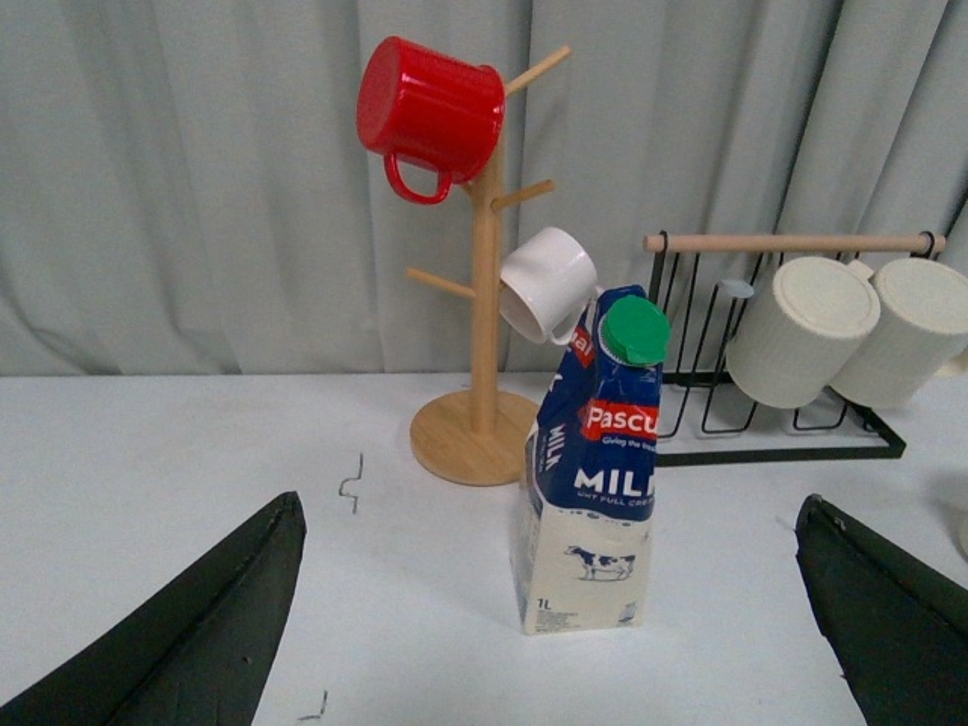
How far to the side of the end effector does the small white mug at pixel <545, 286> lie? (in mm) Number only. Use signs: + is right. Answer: 38
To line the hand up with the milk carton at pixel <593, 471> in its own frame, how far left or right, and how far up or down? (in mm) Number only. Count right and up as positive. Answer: (44, -116)
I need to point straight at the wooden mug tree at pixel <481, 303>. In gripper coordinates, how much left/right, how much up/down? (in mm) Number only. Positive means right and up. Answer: (-10, -113)
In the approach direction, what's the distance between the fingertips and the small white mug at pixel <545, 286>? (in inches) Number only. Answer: 13.7
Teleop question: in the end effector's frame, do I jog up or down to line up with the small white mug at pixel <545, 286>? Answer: down
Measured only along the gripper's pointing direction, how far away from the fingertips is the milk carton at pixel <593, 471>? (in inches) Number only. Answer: 5.9
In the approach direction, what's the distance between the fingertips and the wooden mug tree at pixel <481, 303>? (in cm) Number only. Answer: 34.1
